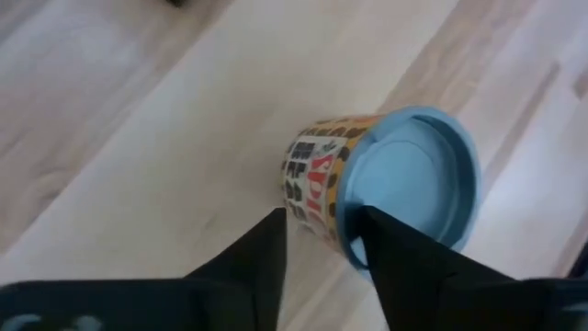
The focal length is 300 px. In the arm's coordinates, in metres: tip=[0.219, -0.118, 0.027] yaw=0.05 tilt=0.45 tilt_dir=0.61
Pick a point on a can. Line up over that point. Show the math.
Can: at (390, 161)
Spot straight below the gripper: (324, 220)
Error right in the image ≈ 0.019 m
Error up in the image ≈ 0.022 m
Image right, in the arm's axes = (cos(yaw), sin(yaw)) = (cos(0.05), sin(0.05)) = (0.999, 0.050)
Image up, in the arm's axes = (-sin(yaw), cos(yaw)) = (-0.050, 0.999)
Move = error right × image right + error up × image up = 0.019 × (0.999, 0.050) + 0.022 × (-0.050, 0.999) = (0.018, 0.023) m
Target = tip + move = (0.219, -0.118) + (0.018, 0.023) = (0.237, -0.095) m
Distance to move = √(0.018² + 0.023²) = 0.029 m
Lined up before the move (within 0.02 m)? 0.029 ≥ 0.02, so no
